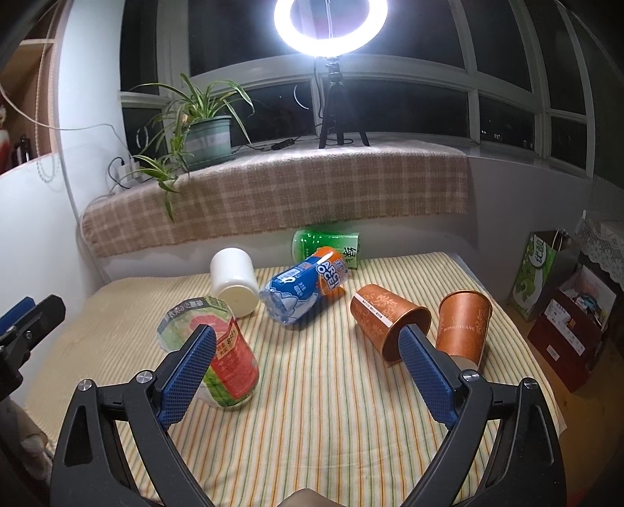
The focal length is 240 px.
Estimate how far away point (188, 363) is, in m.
0.078
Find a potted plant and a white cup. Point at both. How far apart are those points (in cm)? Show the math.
Potted plant: at (195, 113), depth ≈ 43.9 cm
White cup: at (234, 284), depth ≈ 30.5 cm
Difference across the image ≈ 40.5 cm
Depth difference = 43.9 - 30.5 = 13.4 cm
Straight-line distance = √(difference across the image² + depth difference²) = √(40.5² + 13.4²) = 42.7 cm
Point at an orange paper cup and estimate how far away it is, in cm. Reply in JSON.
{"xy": [380, 312], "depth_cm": 24.0}
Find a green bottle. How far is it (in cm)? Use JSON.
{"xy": [306, 240], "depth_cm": 41.0}
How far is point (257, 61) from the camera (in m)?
0.805
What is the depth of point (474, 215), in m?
0.436
